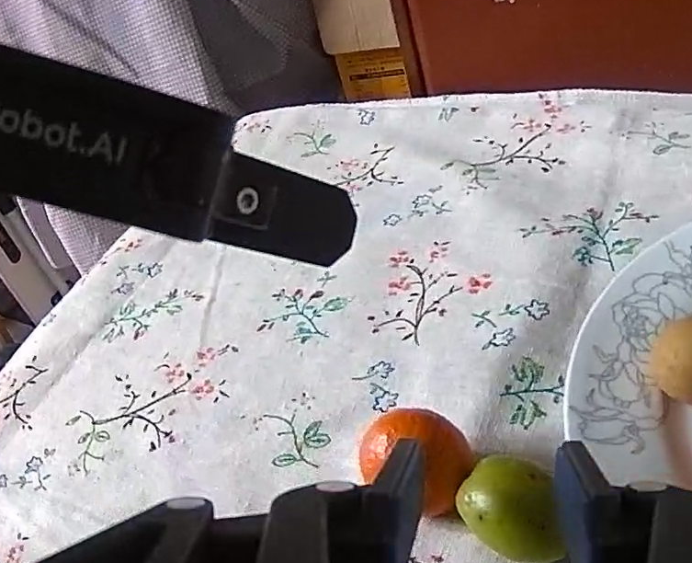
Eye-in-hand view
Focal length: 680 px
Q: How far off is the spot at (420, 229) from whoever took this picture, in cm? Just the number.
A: 31.5
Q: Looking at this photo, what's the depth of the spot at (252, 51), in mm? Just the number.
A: 564
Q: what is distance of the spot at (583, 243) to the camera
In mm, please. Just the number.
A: 270
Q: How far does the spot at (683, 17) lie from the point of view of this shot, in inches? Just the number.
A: 11.5
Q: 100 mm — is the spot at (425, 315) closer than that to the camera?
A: No.
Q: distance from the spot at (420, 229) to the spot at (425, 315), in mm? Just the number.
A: 61
